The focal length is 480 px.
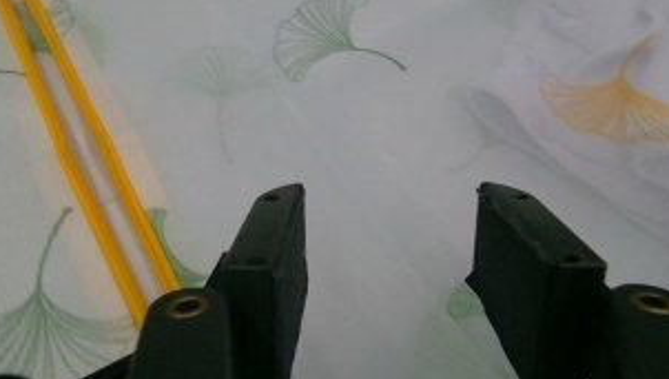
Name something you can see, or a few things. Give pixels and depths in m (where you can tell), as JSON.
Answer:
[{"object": "garment", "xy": [656, 111]}, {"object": "zipper", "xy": [65, 131], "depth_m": 0.189}]

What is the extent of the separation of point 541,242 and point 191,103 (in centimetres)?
16.4

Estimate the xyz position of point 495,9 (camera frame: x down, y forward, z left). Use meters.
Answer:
(-0.100, 0.264, -0.089)

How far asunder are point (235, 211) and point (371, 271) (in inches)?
2.14

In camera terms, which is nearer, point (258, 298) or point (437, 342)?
point (258, 298)

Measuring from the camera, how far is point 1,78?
0.198 meters

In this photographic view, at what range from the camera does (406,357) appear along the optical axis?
158 mm

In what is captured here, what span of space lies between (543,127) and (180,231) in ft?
0.510

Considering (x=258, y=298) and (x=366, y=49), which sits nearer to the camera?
(x=258, y=298)

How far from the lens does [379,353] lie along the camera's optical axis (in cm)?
15.8

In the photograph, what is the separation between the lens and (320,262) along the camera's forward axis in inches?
6.77

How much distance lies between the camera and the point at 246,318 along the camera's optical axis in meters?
0.074

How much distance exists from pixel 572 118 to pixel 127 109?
18.9cm

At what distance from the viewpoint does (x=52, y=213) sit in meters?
0.169

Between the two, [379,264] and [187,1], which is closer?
[379,264]

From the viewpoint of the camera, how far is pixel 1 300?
0.497 feet

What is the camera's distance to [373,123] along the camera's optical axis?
210 millimetres

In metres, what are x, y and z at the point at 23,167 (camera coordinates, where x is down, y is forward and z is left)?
(-0.008, 0.178, 0.113)
